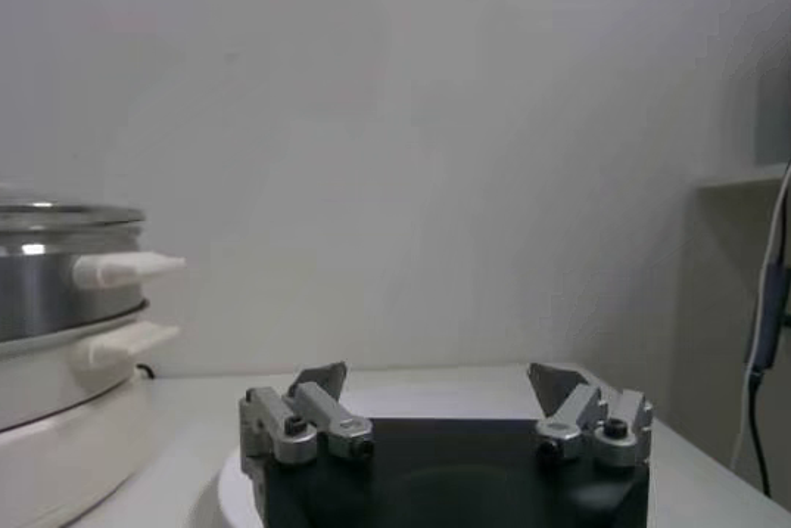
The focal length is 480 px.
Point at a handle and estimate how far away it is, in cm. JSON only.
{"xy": [108, 270], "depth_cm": 34.5}
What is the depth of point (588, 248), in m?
0.74
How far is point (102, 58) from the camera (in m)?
0.67
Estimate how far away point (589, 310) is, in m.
0.75
